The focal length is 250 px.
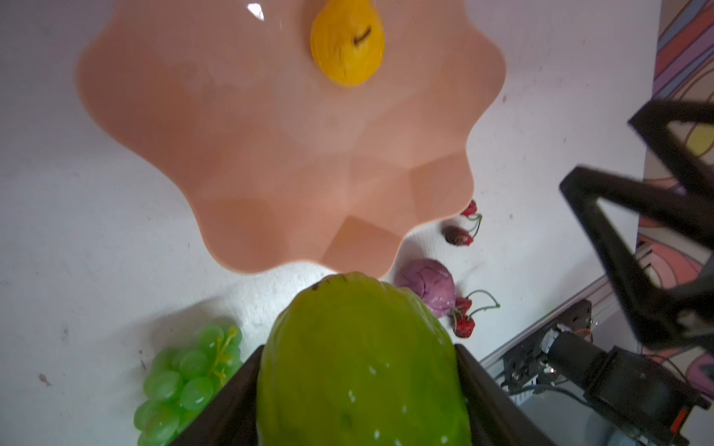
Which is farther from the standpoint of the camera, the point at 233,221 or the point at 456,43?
the point at 456,43

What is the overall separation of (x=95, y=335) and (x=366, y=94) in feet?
0.898

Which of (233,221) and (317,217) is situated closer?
(233,221)

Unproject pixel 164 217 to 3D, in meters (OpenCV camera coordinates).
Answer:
(-0.145, -0.001, 0.186)

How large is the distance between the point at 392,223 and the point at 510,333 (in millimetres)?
305

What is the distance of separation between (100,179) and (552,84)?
45.6 centimetres

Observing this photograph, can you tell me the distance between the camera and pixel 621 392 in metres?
0.291

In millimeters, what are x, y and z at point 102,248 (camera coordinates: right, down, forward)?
(-180, 19, 176)

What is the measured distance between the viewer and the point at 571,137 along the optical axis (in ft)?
1.118

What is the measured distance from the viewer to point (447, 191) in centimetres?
21.1

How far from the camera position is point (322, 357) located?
0.064 m

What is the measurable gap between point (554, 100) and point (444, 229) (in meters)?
0.213

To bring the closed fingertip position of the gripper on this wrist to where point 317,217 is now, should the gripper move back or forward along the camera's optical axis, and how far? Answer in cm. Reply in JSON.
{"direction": "forward", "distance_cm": 10.5}

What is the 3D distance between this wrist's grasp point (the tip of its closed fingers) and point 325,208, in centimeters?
12.9

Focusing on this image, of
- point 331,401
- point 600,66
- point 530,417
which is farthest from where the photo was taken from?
point 530,417

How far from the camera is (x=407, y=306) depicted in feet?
0.262

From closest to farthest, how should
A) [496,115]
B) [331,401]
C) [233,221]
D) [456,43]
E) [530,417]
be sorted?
1. [331,401]
2. [233,221]
3. [456,43]
4. [496,115]
5. [530,417]

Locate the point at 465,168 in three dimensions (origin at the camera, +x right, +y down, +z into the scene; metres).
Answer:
(0.091, -0.041, 0.211)

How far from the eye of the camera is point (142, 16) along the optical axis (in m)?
0.125

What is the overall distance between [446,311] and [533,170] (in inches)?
8.59

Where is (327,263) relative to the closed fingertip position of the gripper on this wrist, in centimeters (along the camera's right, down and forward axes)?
(-2.1, -2.1, 8.9)

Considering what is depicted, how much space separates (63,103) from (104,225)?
0.243 ft

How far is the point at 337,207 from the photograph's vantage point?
21.1 centimetres

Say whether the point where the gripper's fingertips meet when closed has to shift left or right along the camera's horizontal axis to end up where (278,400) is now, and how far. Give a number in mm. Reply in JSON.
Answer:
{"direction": "left", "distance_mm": 19}

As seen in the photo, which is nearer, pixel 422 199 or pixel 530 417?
pixel 422 199

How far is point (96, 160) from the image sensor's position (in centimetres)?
16.5

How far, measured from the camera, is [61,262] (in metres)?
0.169
